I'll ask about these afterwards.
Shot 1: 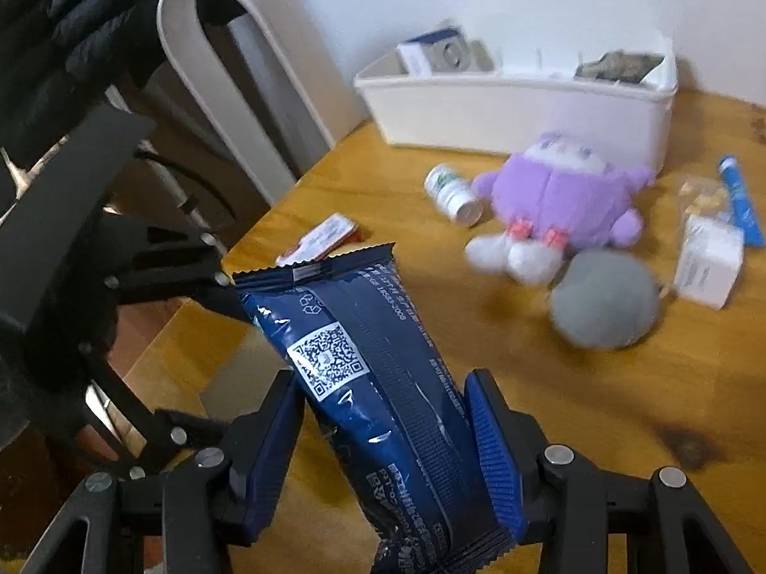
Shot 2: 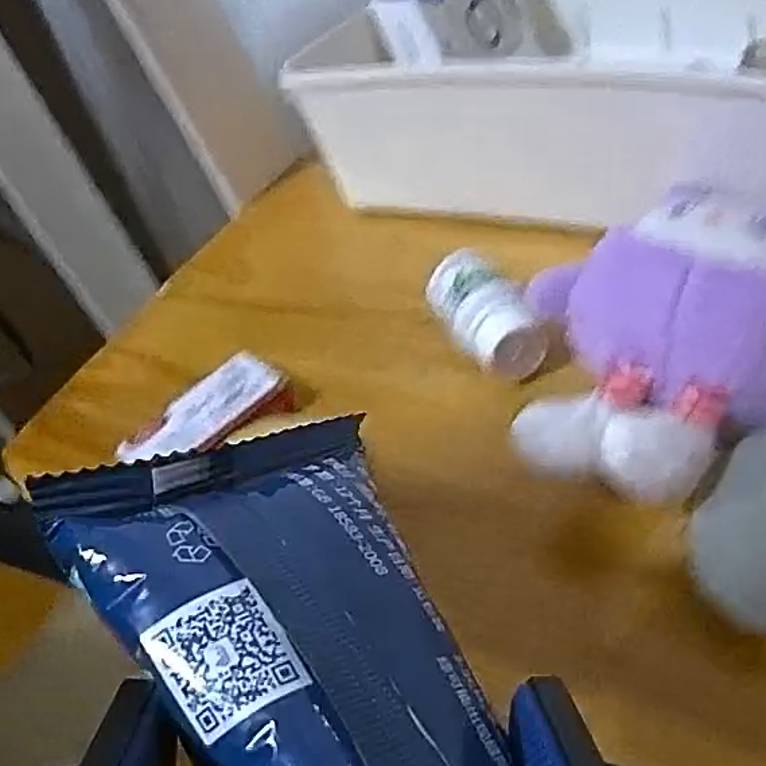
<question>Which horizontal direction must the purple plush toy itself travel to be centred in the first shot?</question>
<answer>Left.</answer>
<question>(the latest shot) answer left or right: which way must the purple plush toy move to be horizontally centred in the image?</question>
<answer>Left.</answer>
